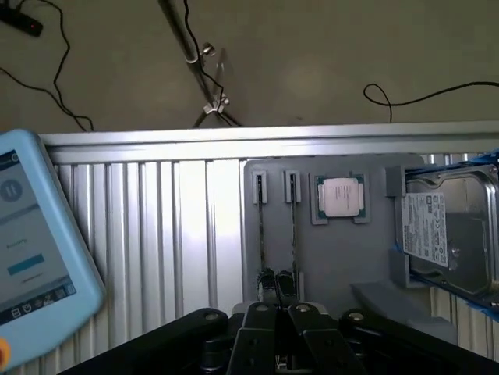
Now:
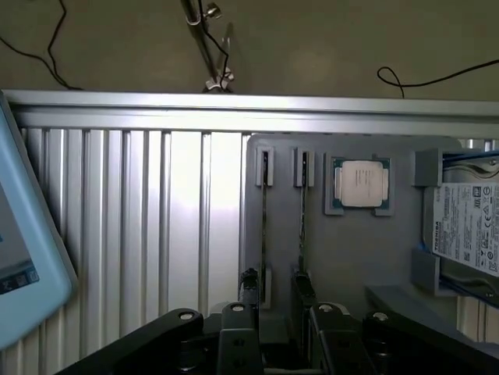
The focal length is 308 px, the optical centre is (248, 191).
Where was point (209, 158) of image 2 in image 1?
[212, 182]
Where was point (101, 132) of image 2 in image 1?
[121, 165]
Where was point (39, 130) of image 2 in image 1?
[68, 166]
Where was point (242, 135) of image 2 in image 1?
[240, 161]
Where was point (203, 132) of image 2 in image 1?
[206, 160]
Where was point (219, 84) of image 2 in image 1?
[216, 109]
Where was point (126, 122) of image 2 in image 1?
[141, 155]
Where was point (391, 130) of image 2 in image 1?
[365, 150]
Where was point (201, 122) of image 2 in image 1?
[204, 152]
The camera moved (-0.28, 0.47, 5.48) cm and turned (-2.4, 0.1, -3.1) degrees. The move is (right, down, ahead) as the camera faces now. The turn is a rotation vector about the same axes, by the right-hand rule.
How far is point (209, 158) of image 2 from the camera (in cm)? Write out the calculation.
In image 1: (212, 182)
Lens distortion: small
Without the rotation = (212, 182) rotated by (2.4, -0.1, 3.1) degrees = (212, 167)
Disparity in y = 167 - 158 = 9 px, too small to triangulate
Depth by eye ≈ 30.4 cm
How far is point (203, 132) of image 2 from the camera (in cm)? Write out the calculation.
In image 1: (206, 160)
Lens distortion: small
Without the rotation = (206, 160) rotated by (2.4, -0.1, 3.1) degrees = (207, 145)
Disparity in y = 145 - 132 = 13 px
Pixels from centre = 145 - 191 = -46 px
Depth = (focal length * move down - pixels from centre * move ahead) / disparity = (308 * 0.47 - (-46) * 5.48) / 13 = (144.76 - (-252.08)) / 13 = 396.84 / 13 = 30.5 cm
